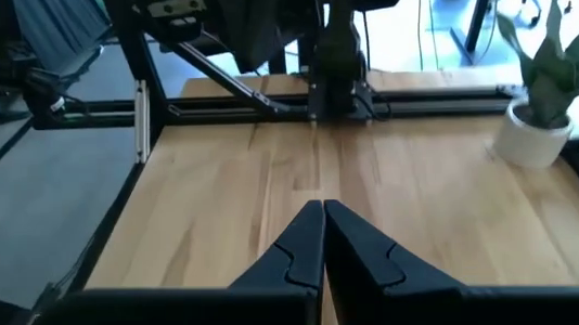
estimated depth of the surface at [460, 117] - 67.4 cm
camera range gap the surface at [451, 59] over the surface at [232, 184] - 182.8 cm
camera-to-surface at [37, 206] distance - 171.2 cm
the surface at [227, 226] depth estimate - 52.9 cm
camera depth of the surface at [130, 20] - 57.3 cm
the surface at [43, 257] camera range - 149.1 cm
